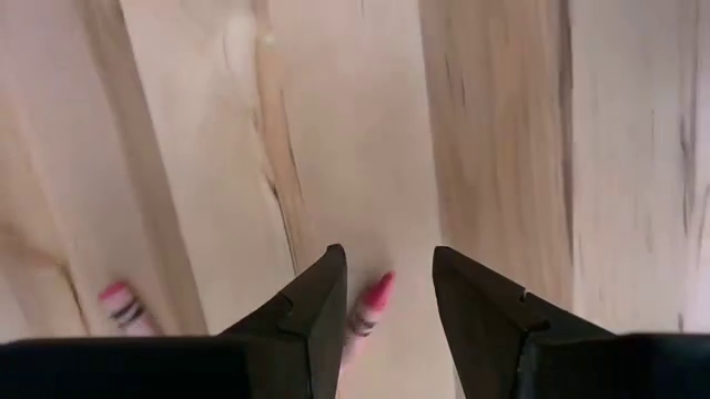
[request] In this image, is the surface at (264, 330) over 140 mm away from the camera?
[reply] No.
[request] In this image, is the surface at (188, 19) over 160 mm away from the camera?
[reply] No.
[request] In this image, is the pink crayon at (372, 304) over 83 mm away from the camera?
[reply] Yes.
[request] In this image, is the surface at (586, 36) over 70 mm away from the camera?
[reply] Yes.
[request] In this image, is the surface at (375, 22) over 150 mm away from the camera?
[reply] No.
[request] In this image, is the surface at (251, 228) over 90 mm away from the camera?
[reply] Yes.
